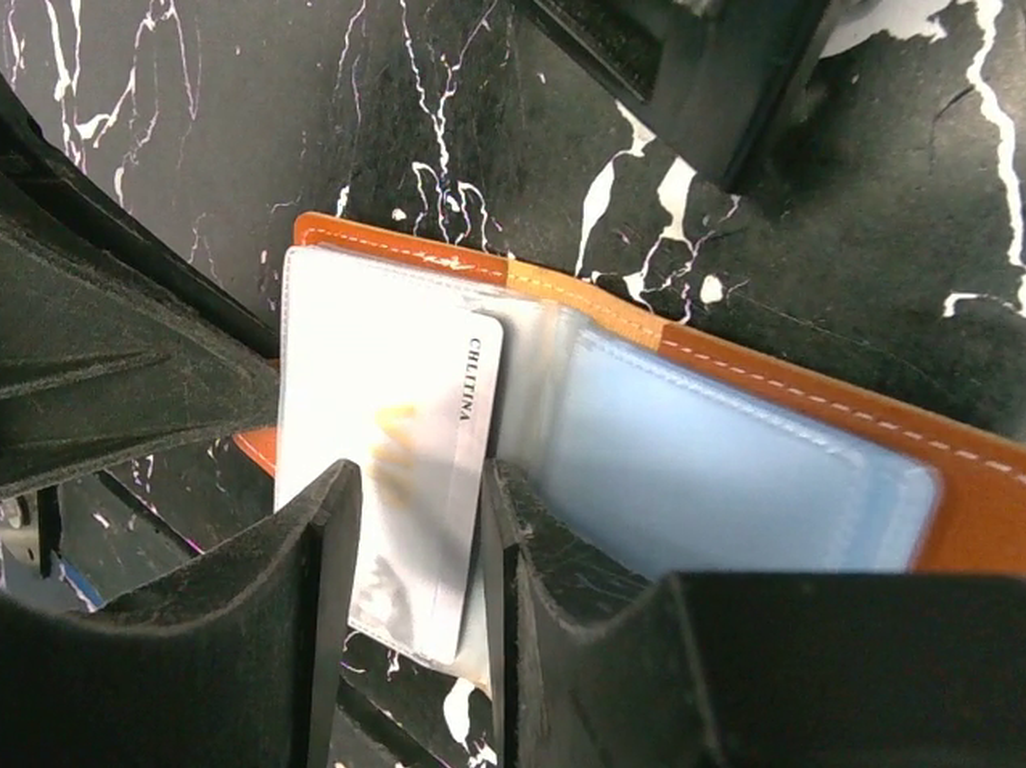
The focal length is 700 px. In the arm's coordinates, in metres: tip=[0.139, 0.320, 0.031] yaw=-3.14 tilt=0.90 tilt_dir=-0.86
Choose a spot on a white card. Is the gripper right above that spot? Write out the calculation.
White card: at (388, 360)
Going straight down, the gripper lands at: (429, 469)
Gap right in the picture ≈ -0.010 m
Gap up in the picture ≈ 0.024 m
Picture right, in the arm's axes = (cos(yaw), sin(yaw)) = (cos(-3.14), sin(-3.14)) = (-1.000, -0.002)
Picture up, in the arm's axes = (-sin(yaw), cos(yaw)) = (0.002, -1.000)
Move = gap right * picture right + gap up * picture up = -0.010 * (-1.000, -0.002) + 0.024 * (0.002, -1.000) = (0.010, -0.024) m
Goal = tip + move = (0.139, 0.320) + (0.010, -0.024) = (0.149, 0.296) m
Length of the move = sqrt(0.010^2 + (-0.024)^2) = 0.026 m
Lined up (within 0.02 m)? 0.026 >= 0.02, so no
